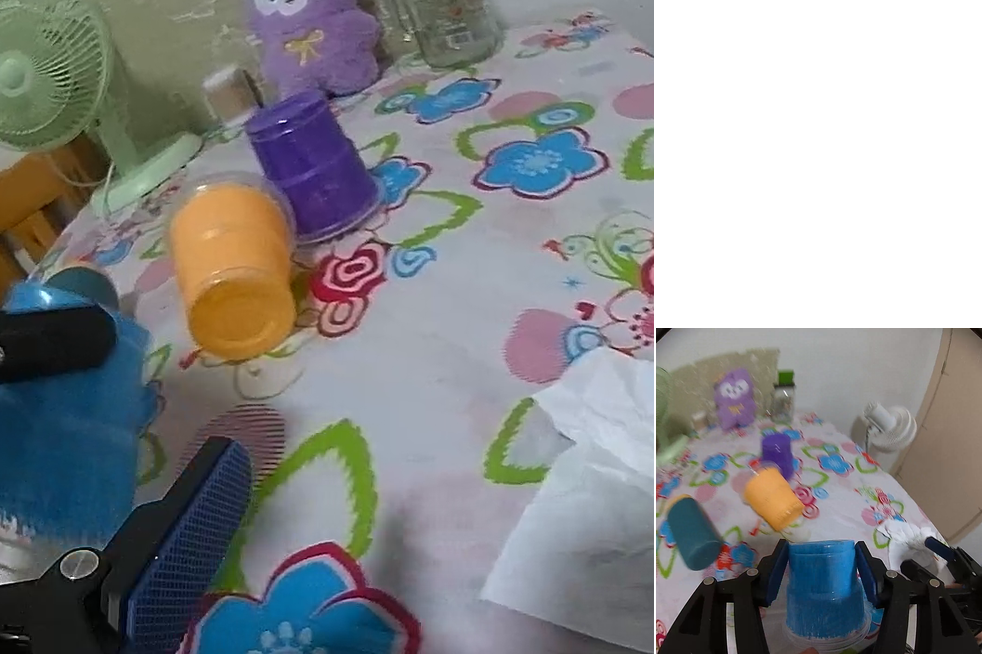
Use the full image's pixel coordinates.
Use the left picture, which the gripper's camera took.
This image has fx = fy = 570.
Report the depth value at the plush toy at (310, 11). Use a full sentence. The depth of the plush toy at (310, 11) is 55.3 centimetres.
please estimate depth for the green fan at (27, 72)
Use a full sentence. Seen from the camera, the green fan at (27, 72) lies at a depth of 51.9 centimetres.
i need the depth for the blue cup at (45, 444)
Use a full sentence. The range from the camera to the blue cup at (45, 444) is 14.9 centimetres.
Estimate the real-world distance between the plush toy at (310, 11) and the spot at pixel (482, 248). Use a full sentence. Measured point to point, the plush toy at (310, 11) and the spot at pixel (482, 248) are 42.3 centimetres apart.
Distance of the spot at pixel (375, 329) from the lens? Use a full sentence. The photo places the spot at pixel (375, 329) at a depth of 26.2 centimetres.
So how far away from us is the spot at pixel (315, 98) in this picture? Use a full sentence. Along the camera's viewing axis, the spot at pixel (315, 98) is 31.5 centimetres out.
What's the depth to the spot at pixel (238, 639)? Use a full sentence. Seen from the camera, the spot at pixel (238, 639) lies at a depth of 17.3 centimetres.
